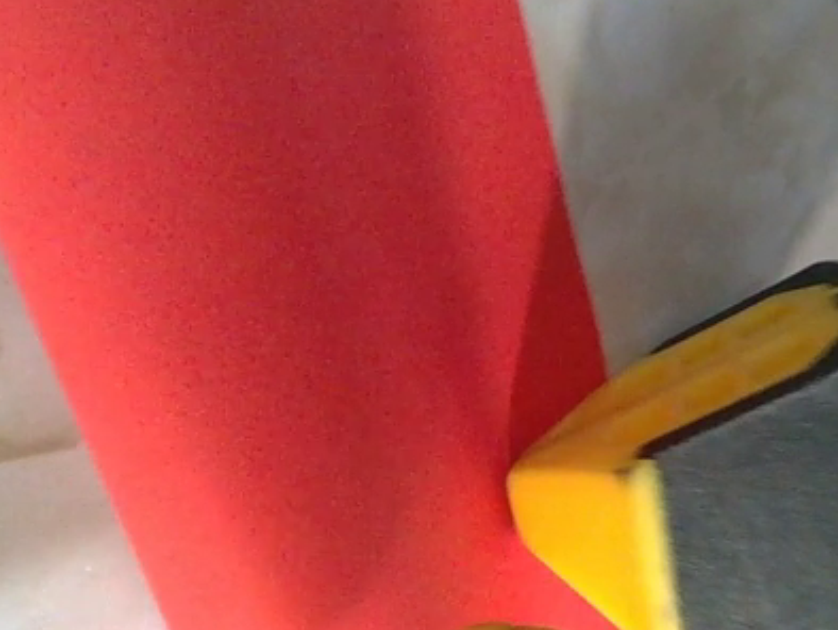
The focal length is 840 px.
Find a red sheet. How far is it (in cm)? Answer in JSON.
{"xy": [232, 71], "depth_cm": 11.4}
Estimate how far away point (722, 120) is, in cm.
16.6
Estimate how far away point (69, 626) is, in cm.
11.2
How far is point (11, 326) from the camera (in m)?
0.104
